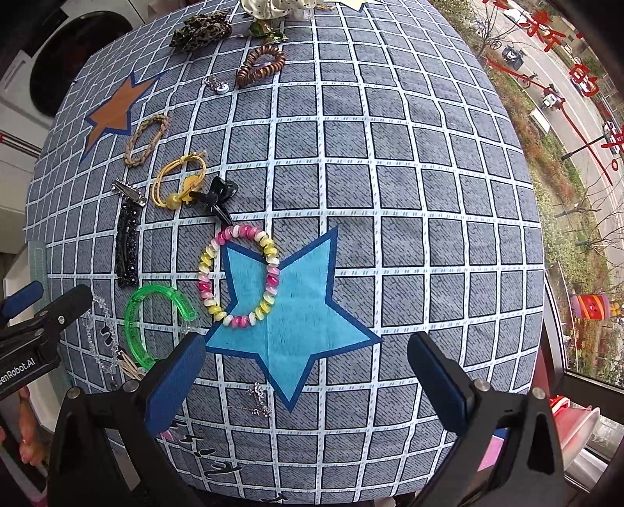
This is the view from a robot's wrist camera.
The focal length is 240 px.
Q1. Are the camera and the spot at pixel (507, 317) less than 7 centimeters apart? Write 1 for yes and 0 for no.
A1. 0

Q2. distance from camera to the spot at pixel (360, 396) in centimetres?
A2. 16.5 centimeters

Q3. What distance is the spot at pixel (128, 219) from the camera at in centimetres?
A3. 17.6 centimeters

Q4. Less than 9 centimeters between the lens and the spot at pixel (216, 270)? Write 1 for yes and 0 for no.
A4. 0

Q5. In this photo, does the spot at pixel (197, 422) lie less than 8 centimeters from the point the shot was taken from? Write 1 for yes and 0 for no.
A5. 0

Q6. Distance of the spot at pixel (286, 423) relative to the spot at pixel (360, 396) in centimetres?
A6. 6.4 centimeters

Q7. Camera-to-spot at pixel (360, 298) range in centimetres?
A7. 17.0 centimeters

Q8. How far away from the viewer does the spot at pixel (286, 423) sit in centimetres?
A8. 16.6 centimeters

